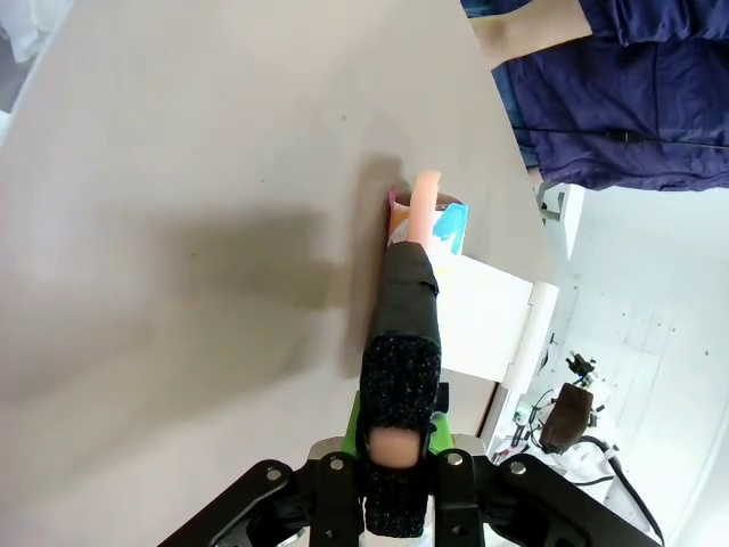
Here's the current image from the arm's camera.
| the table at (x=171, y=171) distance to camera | 4.8 in |
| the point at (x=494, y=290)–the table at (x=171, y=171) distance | 12.3 in |
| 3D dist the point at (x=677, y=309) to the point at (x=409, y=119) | 152.5 in |
